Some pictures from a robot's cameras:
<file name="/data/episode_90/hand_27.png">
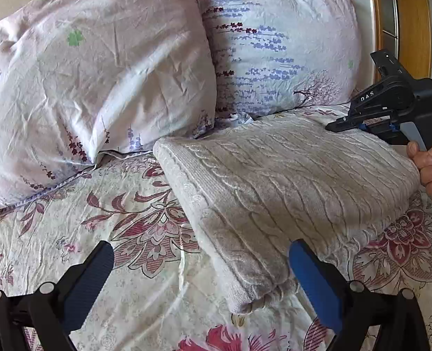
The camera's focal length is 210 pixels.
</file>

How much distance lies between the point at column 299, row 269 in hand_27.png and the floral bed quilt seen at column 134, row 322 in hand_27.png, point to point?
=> 0.123 m
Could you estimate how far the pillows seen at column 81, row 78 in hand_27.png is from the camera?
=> 0.216 m
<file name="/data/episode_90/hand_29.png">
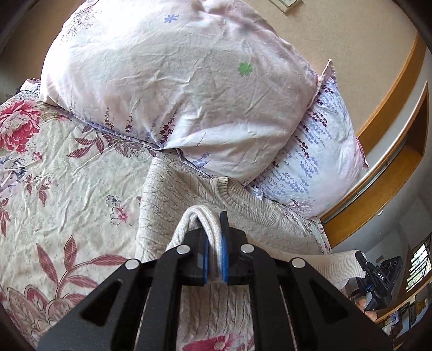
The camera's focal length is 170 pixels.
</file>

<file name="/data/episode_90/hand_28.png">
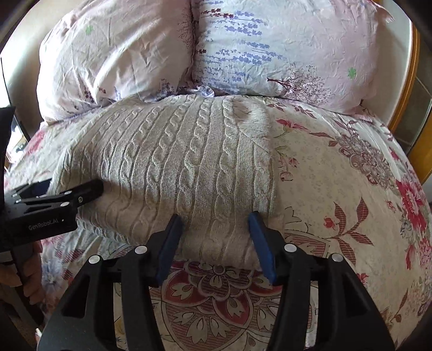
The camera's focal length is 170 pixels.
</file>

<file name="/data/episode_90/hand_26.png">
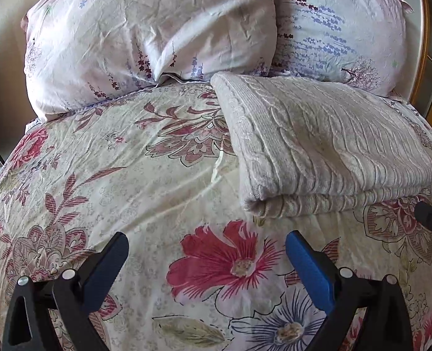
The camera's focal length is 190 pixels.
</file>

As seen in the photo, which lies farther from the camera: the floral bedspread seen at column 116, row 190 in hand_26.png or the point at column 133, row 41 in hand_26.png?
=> The point at column 133, row 41 in hand_26.png
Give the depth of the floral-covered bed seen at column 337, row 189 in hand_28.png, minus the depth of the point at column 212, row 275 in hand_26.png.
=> 0.055 m
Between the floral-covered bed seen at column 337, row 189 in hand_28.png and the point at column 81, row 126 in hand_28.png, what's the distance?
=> 0.477 m
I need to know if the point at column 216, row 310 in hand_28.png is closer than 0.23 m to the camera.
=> Yes
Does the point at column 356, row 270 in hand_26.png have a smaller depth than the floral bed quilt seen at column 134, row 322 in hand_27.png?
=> Yes
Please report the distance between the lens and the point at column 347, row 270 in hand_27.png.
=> 0.145 m
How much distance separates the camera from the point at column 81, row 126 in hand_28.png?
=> 0.269 m
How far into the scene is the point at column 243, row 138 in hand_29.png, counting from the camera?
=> 0.273 m
